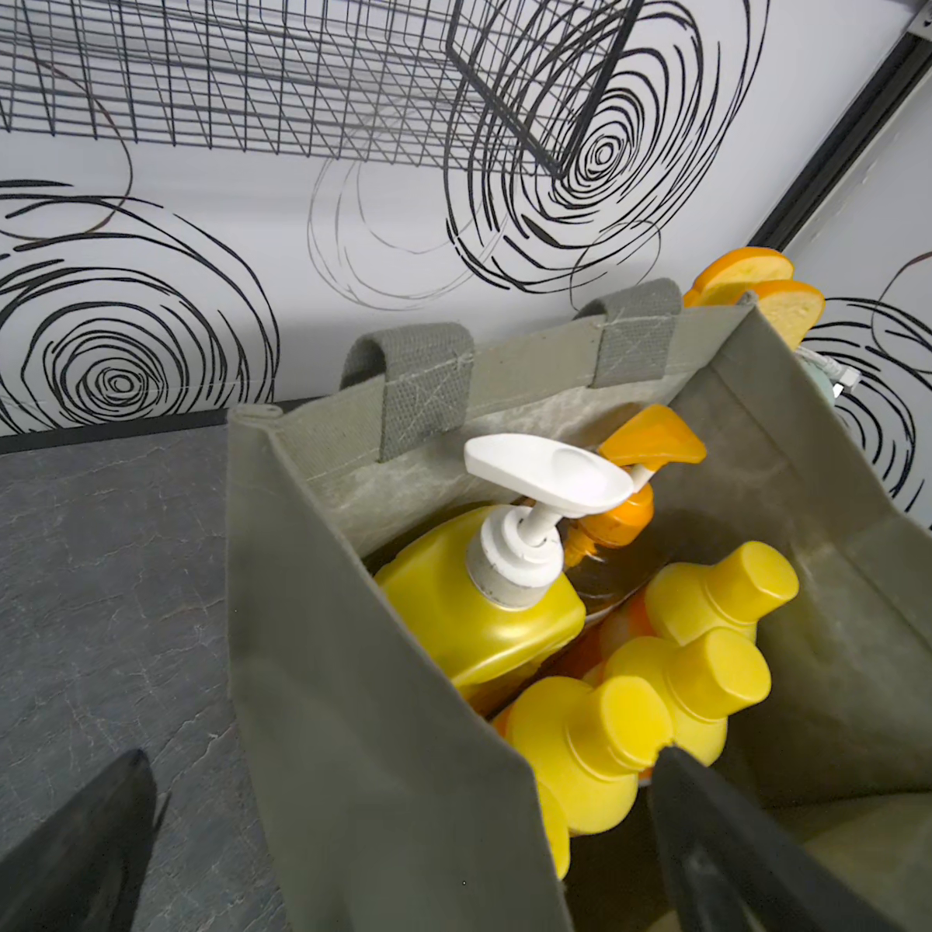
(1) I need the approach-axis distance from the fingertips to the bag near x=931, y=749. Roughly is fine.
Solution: Something like 7cm.
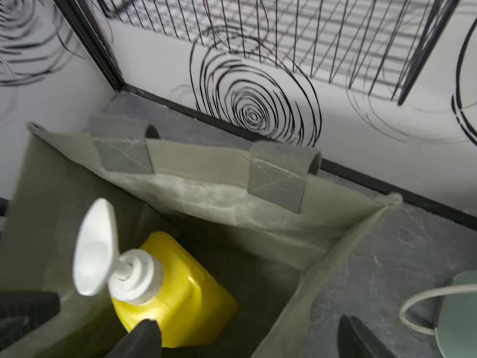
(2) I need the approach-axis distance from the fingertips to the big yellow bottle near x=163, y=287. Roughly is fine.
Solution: Something like 8cm.
